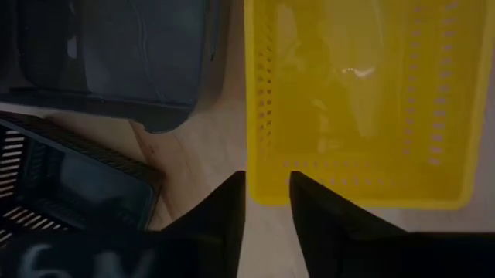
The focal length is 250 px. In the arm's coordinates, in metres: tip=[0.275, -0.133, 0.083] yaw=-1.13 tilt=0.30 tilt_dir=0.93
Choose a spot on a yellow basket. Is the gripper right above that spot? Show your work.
Yellow basket: pixel (363, 100)
Where the gripper would land: (278, 156)
Offset right in the picture ≈ 0.063 m
Offset up in the picture ≈ 0.043 m
Picture right, in the arm's axes = (cos(yaw), sin(yaw)) = (cos(-1.13), sin(-1.13)) = (0.427, -0.904)
Picture up, in the arm's axes = (-sin(yaw), cos(yaw)) = (0.904, 0.427)
Move = offset right × picture right + offset up × picture up = 0.063 × (0.427, -0.904) + 0.043 × (0.904, 0.427) = (0.066, -0.039) m
New position = tip + move = (0.275, -0.133) + (0.066, -0.039) = (0.341, -0.172) m
Length of the move = √(0.066² + (-0.039)²) = 0.077 m
Lined up (within 0.02 m)? 0.077 ≥ 0.02, so no
